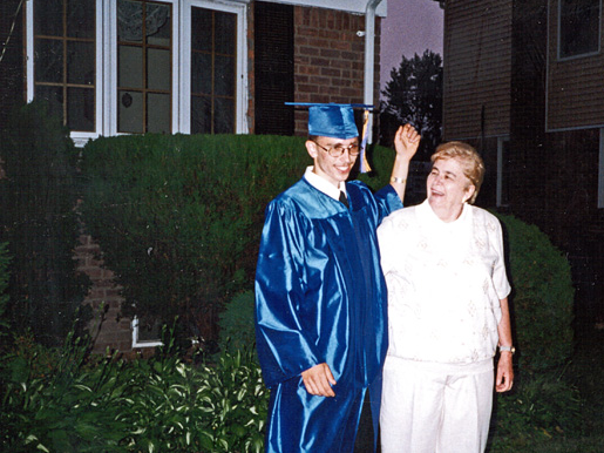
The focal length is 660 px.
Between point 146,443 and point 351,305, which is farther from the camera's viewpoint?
point 146,443

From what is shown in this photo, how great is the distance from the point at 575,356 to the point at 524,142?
6.15 metres

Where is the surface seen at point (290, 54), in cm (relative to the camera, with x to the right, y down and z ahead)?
(-11, -171, 660)

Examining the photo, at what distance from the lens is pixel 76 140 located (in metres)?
5.86

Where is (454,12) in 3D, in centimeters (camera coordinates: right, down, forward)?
(304, -428, 1297)

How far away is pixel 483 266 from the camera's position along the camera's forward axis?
9.22ft

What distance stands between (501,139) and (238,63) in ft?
25.2

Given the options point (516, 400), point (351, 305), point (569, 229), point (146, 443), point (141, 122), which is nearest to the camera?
point (351, 305)

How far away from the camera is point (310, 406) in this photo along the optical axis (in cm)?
277

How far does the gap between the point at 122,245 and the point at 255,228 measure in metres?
1.11

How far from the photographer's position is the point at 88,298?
19.9 ft

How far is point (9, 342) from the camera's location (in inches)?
206

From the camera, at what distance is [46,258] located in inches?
223

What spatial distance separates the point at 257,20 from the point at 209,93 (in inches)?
33.9

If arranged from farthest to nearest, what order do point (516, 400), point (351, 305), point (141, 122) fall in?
point (141, 122) > point (516, 400) > point (351, 305)

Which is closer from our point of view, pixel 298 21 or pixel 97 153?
pixel 97 153

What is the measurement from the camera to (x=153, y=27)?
6286 millimetres

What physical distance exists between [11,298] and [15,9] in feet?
7.92

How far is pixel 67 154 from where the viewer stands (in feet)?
18.3

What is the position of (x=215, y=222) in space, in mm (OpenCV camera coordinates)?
(-667, -33, 5200)

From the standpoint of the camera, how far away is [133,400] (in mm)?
4328

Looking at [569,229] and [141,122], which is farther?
[569,229]

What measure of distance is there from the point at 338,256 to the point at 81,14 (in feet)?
14.0
